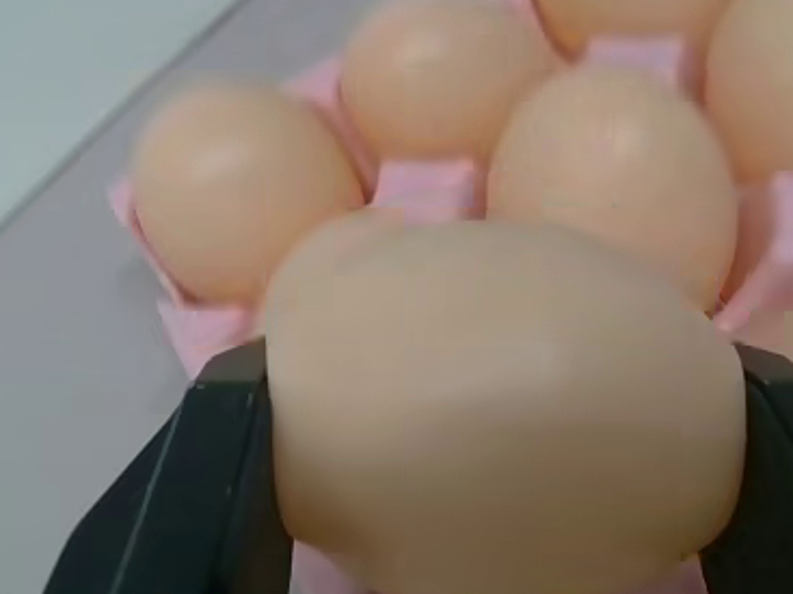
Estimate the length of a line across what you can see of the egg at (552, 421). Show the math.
Real span: about 4.4 cm
Edge pixels: (273, 403), (745, 435)
Apparent span = sqrt((745 - 273)^2 + (435 - 403)^2) = 473 px
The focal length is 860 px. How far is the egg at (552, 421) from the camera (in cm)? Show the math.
Distance from the camera = focal length * real span / apparent span = 860 * 4.4 / 473 = 8.0 cm
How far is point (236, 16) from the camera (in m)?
0.236
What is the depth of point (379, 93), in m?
0.148
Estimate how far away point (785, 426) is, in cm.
7.6
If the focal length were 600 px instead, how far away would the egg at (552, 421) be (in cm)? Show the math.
Distance from the camera = focal length * real span / apparent span = 600 * 4.4 / 473 = 5.6 cm
